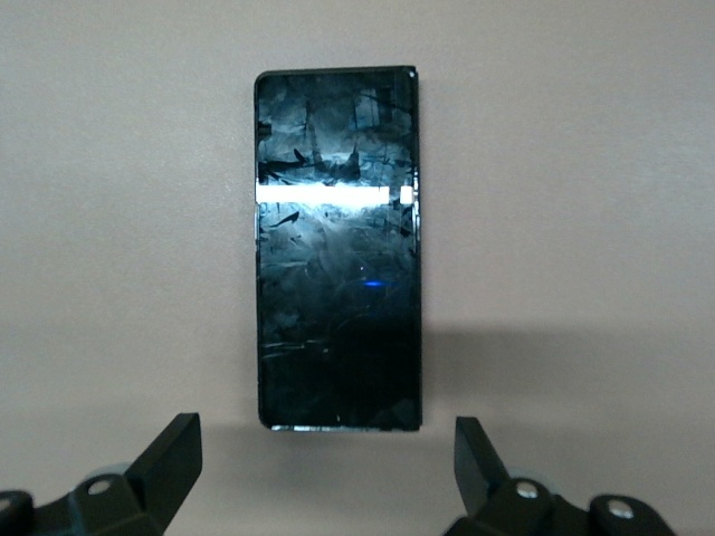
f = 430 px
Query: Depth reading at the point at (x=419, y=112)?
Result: 19.5 cm.
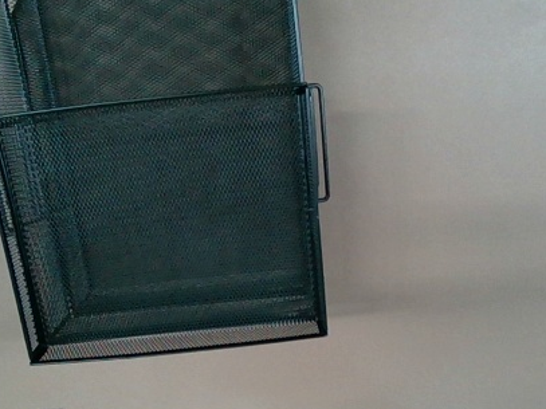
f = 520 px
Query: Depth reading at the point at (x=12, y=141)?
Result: 41.4 cm.
